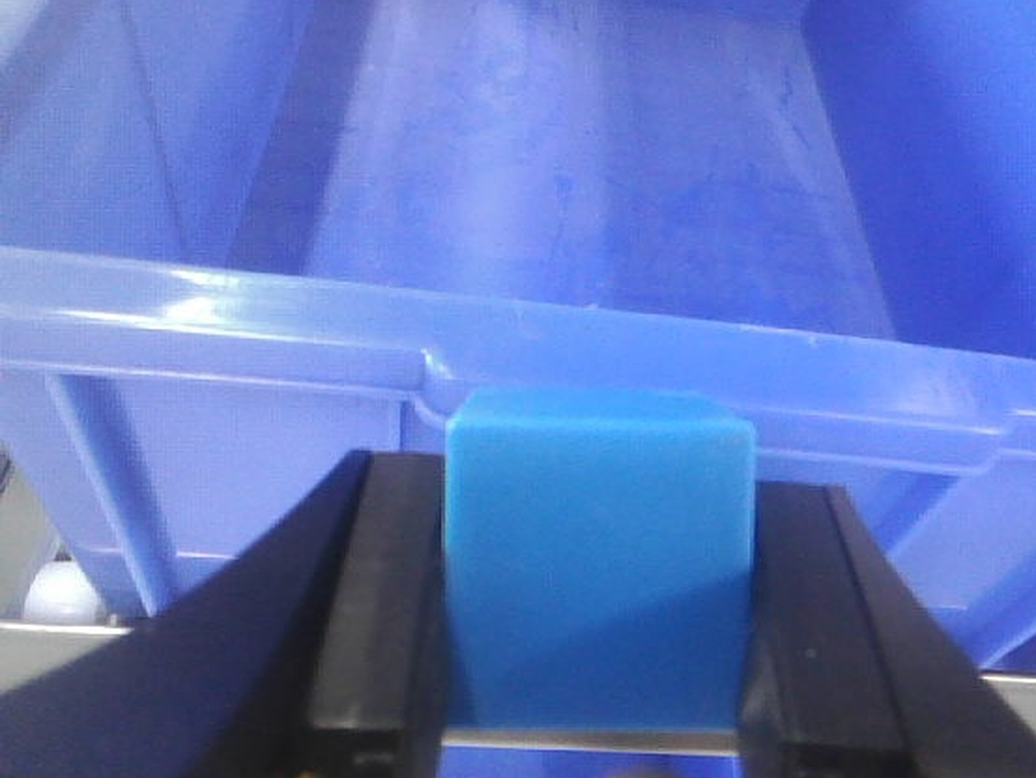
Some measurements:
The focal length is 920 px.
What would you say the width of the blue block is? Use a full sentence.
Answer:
The width of the blue block is 3.2 centimeters.
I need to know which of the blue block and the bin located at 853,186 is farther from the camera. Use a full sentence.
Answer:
In terms of distance to the camera, between the blue block and the bin located at 853,186 the larger belongs to the bin.
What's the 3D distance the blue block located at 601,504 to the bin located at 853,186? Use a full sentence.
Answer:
A straight line from the blue block located at 601,504 to the bin located at 853,186 would be 46.0 centimeters long.
